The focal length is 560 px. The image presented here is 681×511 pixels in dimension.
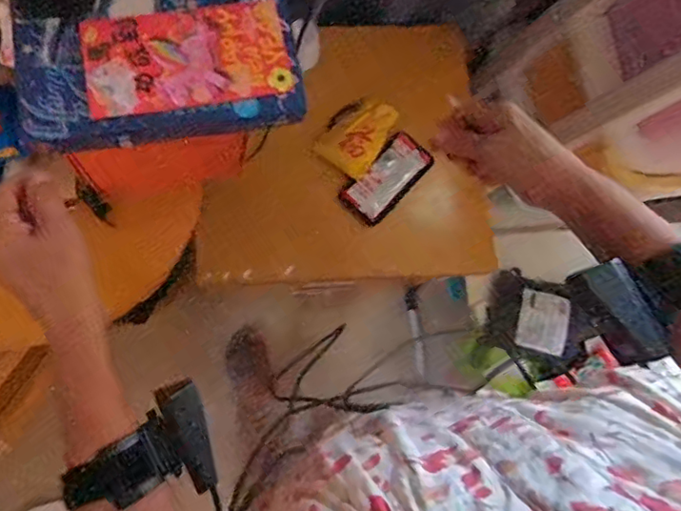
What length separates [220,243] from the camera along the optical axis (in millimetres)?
1004

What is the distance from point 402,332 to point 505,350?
174 mm

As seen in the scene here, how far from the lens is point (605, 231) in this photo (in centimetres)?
47.0

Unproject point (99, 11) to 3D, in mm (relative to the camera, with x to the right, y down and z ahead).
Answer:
(-199, -202, 417)

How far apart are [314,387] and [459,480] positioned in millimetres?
794

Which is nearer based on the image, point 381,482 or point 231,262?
point 381,482

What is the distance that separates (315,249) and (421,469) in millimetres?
780

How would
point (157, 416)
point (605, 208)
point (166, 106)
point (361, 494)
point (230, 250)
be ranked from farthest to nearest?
1. point (230, 250)
2. point (605, 208)
3. point (166, 106)
4. point (157, 416)
5. point (361, 494)

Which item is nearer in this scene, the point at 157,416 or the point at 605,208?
the point at 157,416

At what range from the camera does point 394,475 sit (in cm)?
29.5

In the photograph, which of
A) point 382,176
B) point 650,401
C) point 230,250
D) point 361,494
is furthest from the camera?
point 230,250

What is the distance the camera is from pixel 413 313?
1.106m

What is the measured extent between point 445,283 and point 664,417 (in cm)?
77.7

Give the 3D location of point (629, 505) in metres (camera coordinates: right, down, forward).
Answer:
(0.106, 0.095, 0.247)

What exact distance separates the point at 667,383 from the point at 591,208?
169mm

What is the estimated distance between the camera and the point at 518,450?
0.298 m

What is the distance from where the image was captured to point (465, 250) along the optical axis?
1.073 m

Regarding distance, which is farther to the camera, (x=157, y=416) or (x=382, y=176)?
(x=382, y=176)

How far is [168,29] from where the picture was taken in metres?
0.426

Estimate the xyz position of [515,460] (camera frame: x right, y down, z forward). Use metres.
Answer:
(0.078, 0.096, 0.292)

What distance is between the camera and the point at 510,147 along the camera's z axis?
1.583ft

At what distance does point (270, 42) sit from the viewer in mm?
442

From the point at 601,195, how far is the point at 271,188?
2.149ft
